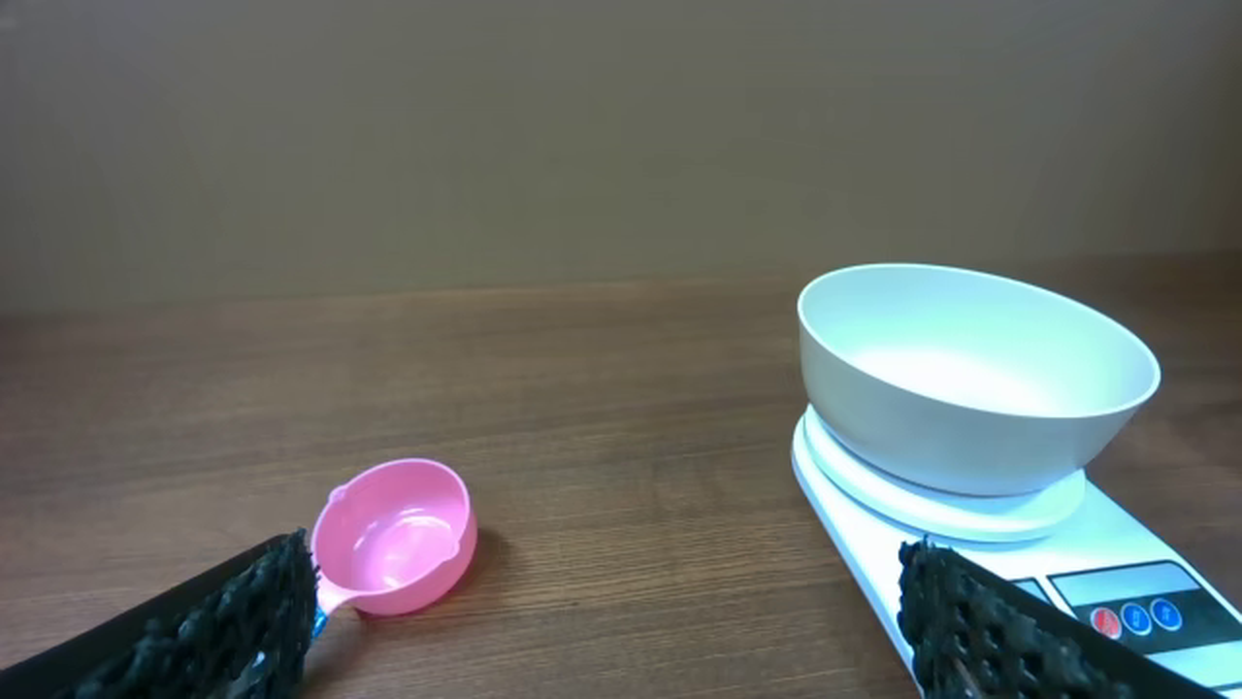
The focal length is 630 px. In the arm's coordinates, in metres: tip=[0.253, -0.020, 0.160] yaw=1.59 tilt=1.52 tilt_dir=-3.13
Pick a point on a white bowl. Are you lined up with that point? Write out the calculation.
White bowl: pixel (977, 379)
Spot straight below the gripper: below the image
Gap right in the image ≈ 0.217 m
Gap up in the image ≈ 0.260 m
Image right, in the arm's axes = (cos(yaw), sin(yaw)) = (cos(1.59), sin(1.59)) = (-0.019, 1.000)
Image up, in the arm's axes = (-sin(yaw), cos(yaw)) = (-1.000, -0.019)
Move = gap right × image right + gap up × image up = 0.217 × (-0.019, 1.000) + 0.260 × (-1.000, -0.019) = (-0.264, 0.212) m
New position = tip + move = (0.253, -0.020) + (-0.264, 0.212) = (-0.011, 0.192) m
Distance to move = √((-0.264)² + 0.212²) = 0.339 m
Lined up (within 0.02 m)? 0.339 ≥ 0.02, so no
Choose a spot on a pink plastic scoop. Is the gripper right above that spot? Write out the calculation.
Pink plastic scoop: pixel (394, 536)
Spot straight below the gripper: below the image
Gap right in the image ≈ -0.115 m
Gap up in the image ≈ 0.166 m
Image right, in the arm's axes = (cos(yaw), sin(yaw)) = (cos(1.59), sin(1.59)) = (-0.019, 1.000)
Image up, in the arm's axes = (-sin(yaw), cos(yaw)) = (-1.000, -0.019)
Move = gap right × image right + gap up × image up = -0.115 × (-0.019, 1.000) + 0.166 × (-1.000, -0.019) = (-0.164, -0.118) m
New position = tip + move = (0.253, -0.020) + (-0.164, -0.118) = (0.089, -0.138) m
Distance to move = √((-0.164)² + (-0.118)²) = 0.202 m
Lined up (within 0.02 m)? 0.202 ≥ 0.02, so no
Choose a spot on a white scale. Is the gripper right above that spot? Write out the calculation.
White scale: pixel (1054, 536)
Spot straight below the gripper: below the image
Gap right in the image ≈ 0.210 m
Gap up in the image ≈ 0.155 m
Image right, in the arm's axes = (cos(yaw), sin(yaw)) = (cos(1.59), sin(1.59)) = (-0.019, 1.000)
Image up, in the arm's axes = (-sin(yaw), cos(yaw)) = (-1.000, -0.019)
Move = gap right × image right + gap up × image up = 0.210 × (-0.019, 1.000) + 0.155 × (-1.000, -0.019) = (-0.159, 0.207) m
New position = tip + move = (0.253, -0.020) + (-0.159, 0.207) = (0.094, 0.187) m
Distance to move = √((-0.159)² + 0.207²) = 0.261 m
Lined up (within 0.02 m)? 0.261 ≥ 0.02, so no
